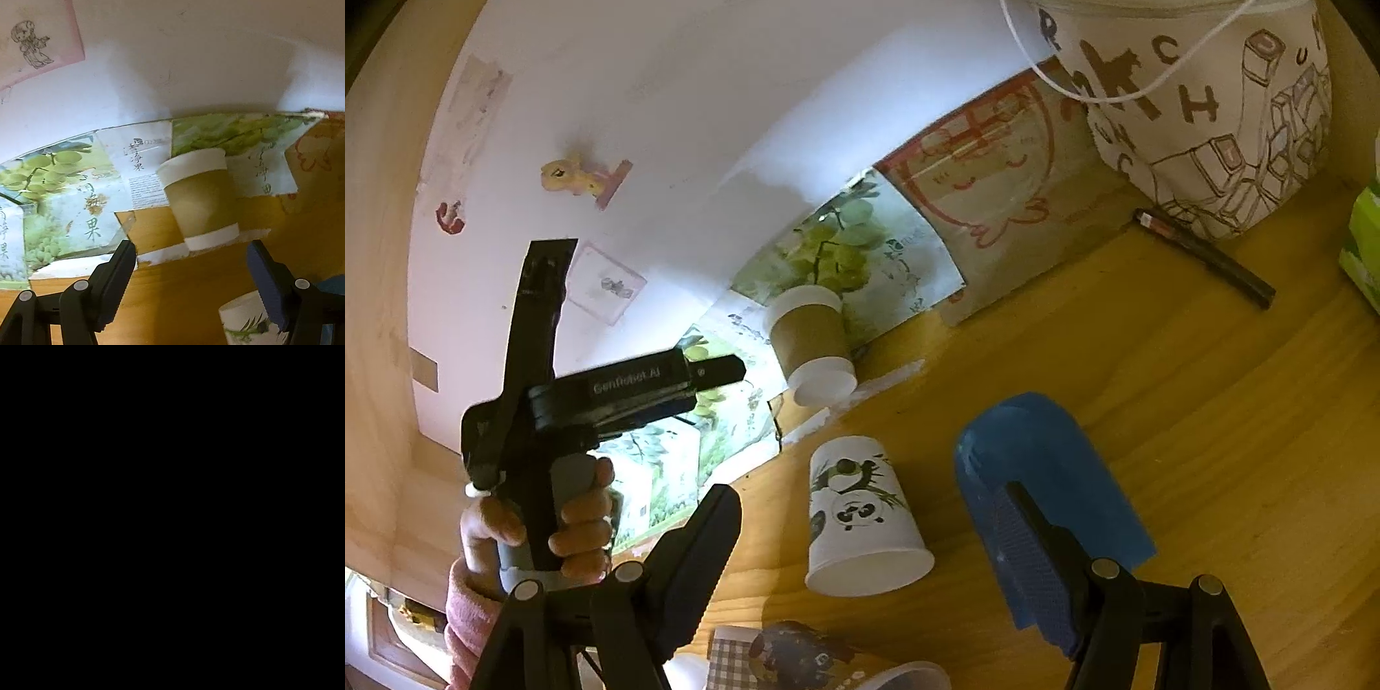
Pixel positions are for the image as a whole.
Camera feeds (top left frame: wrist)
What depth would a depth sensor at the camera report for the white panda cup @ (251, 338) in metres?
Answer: ~0.124 meters
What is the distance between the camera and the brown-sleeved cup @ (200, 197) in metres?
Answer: ~0.174 meters
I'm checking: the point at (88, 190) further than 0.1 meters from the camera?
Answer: yes
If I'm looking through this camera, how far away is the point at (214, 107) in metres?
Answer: ~0.150 meters
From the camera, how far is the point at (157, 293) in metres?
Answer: ~0.192 meters
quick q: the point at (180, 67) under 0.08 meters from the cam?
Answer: no
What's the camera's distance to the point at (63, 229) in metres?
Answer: ~0.218 meters
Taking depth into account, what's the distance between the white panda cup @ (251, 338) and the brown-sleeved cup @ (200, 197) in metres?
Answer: ~0.137 meters
